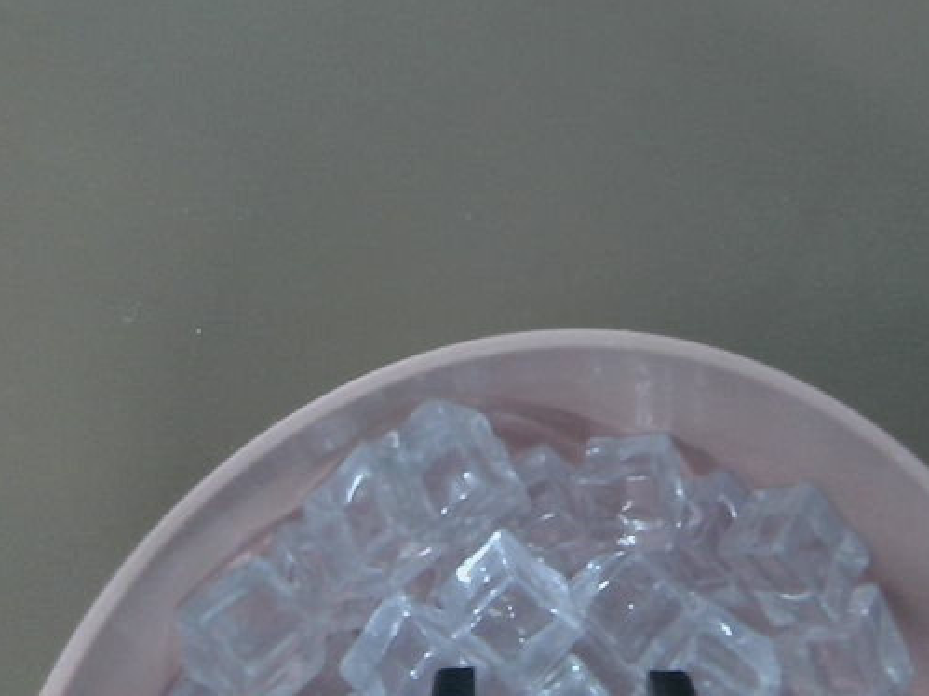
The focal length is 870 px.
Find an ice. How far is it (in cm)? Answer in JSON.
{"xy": [250, 629], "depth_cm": 18.0}
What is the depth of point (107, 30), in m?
0.262
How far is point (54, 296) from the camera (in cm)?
24.4
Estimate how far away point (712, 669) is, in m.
0.187
